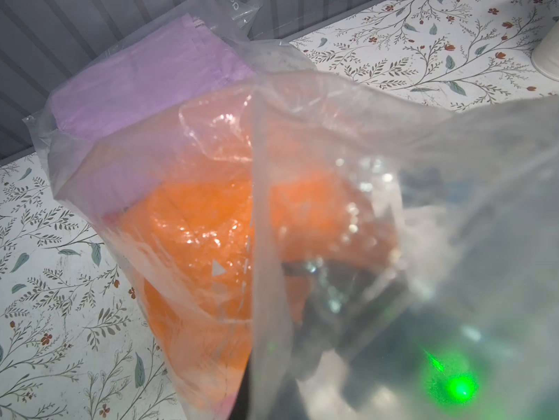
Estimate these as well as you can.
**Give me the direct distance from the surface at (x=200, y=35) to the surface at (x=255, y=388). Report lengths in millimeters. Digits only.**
418

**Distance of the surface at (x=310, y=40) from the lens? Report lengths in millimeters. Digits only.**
457

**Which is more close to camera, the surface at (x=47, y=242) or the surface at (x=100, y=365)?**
surface at (x=100, y=365)

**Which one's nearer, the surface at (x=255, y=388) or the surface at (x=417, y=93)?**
surface at (x=255, y=388)

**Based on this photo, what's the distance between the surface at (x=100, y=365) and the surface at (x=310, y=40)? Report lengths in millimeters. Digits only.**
590

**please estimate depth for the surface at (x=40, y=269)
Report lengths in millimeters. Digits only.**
334

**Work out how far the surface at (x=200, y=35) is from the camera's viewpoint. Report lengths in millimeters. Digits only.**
344

